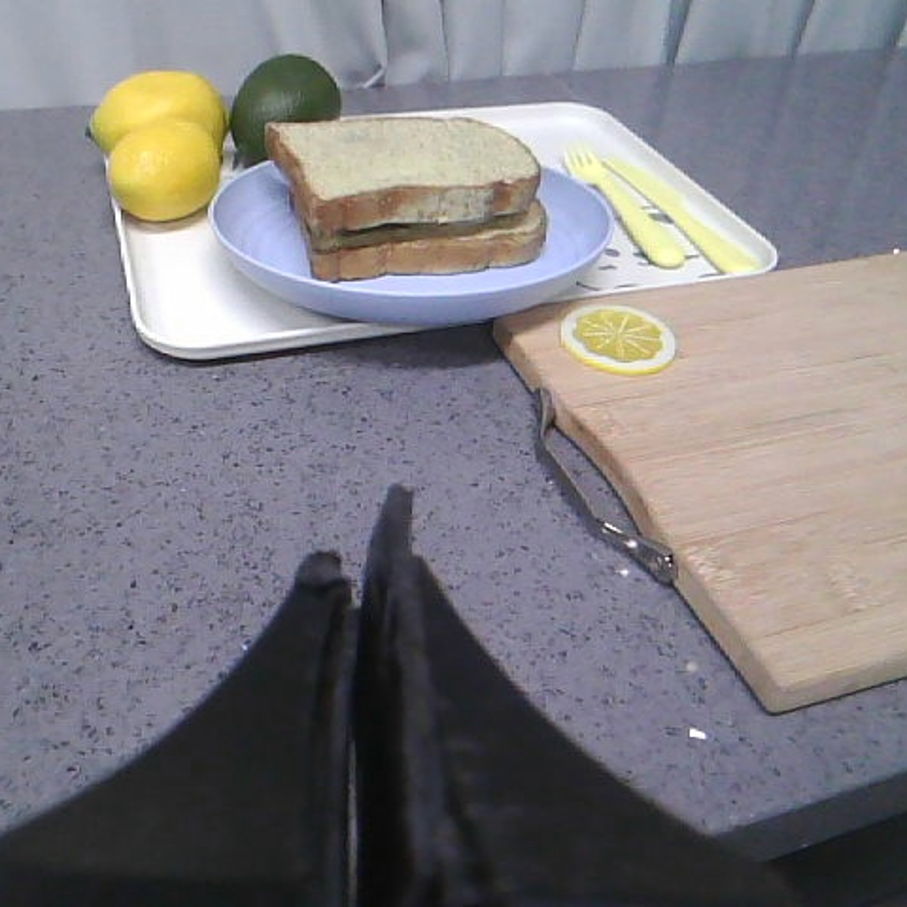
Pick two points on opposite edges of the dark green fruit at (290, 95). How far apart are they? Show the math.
Physical size ≈ 7.6 cm
Edges: (230, 131), (328, 73)
Apparent size = √((328 - 230)² + (131 - 73)²) = 114 px
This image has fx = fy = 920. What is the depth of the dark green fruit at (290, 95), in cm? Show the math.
Depth = focal length × physical size / apparent size = 920 × 7.6 / 114 = 61.3 cm
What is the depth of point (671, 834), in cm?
6.4
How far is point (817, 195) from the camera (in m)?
0.653
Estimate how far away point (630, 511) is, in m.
0.388
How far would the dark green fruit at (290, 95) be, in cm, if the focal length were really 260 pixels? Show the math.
Depth = focal length × physical size / apparent size = 260 × 7.6 / 114 = 17.3 cm
